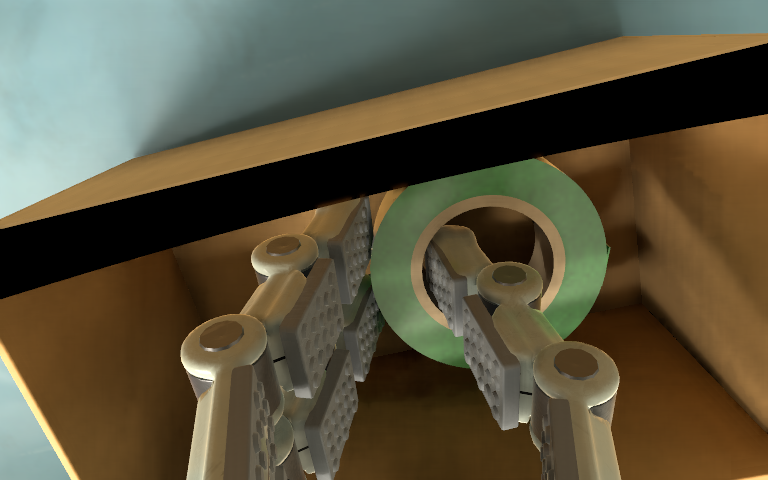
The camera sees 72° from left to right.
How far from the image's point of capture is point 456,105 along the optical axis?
10.5 cm

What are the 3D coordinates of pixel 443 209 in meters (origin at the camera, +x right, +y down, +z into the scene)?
(0.015, -0.008, 0.134)

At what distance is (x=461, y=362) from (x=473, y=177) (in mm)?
54

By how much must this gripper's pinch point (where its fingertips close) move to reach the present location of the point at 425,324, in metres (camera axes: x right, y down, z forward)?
(0.007, 0.014, 0.001)

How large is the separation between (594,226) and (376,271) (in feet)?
0.188

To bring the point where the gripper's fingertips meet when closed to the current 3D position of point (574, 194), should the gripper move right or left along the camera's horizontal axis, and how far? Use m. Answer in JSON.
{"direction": "right", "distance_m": 0.043}

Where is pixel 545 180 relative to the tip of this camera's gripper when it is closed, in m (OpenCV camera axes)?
(0.035, -0.024, -0.014)

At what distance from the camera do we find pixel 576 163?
166 mm

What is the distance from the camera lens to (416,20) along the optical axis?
15.4 cm

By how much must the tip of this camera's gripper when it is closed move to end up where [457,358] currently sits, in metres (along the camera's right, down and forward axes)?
(0.016, 0.024, 0.004)

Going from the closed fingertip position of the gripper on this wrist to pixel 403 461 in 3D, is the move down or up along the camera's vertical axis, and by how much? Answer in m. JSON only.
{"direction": "down", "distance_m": 0.050}

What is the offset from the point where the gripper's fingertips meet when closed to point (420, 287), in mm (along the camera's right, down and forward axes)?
(5, 4, -3)

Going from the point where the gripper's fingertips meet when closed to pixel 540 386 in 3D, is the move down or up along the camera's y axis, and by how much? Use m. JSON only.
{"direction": "down", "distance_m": 0.017}

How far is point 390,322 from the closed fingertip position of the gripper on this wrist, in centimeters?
1.4

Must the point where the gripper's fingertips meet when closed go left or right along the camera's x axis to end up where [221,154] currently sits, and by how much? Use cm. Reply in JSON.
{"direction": "left", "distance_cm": 4.3}

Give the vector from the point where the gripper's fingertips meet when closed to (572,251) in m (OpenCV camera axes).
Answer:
(0.044, -0.006, -0.008)

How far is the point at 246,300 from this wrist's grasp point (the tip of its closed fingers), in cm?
6.7

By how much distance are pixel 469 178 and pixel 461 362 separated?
0.053 metres

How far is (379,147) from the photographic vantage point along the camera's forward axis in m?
0.081

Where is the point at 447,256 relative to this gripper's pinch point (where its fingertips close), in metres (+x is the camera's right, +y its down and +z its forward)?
(0.011, -0.005, -0.012)
